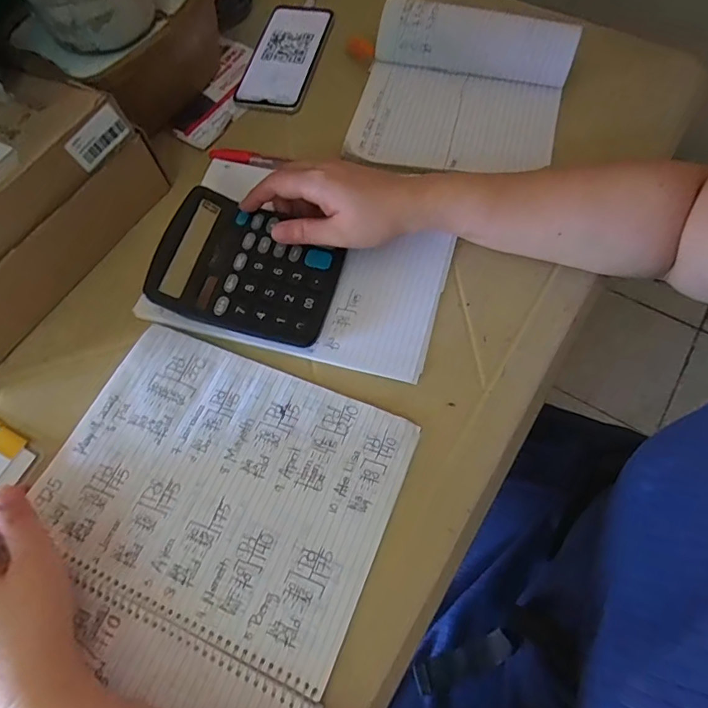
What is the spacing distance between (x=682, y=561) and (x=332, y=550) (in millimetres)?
207

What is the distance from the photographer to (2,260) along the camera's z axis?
15.02 inches

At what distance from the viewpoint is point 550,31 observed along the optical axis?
0.457 metres

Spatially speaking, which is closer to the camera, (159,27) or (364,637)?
(364,637)

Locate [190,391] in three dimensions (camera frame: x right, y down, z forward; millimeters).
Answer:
(-131, 30, 392)

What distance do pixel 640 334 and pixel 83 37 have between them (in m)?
0.993

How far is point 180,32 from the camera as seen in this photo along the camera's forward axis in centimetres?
44.5

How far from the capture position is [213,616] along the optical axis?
32.7 centimetres

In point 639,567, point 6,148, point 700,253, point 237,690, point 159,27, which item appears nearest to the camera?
point 639,567

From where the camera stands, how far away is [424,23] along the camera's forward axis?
0.475 meters

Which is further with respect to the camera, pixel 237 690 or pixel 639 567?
pixel 237 690

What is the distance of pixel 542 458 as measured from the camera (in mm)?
485

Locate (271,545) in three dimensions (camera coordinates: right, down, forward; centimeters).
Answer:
(-5.7, 13.3, 34.2)

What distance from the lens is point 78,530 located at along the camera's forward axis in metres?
0.355

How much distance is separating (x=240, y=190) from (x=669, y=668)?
1.526 feet

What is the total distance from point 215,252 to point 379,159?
18.5 centimetres

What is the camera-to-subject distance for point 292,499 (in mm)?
353

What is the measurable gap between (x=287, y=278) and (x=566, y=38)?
1.209 ft

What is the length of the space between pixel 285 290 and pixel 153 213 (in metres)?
0.176

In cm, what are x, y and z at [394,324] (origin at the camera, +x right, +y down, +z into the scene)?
(3.4, -2.5, 40.0)

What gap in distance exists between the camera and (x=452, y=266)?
414mm

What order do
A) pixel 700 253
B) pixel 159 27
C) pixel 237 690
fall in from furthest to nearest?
pixel 159 27
pixel 700 253
pixel 237 690

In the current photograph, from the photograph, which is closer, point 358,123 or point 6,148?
point 6,148
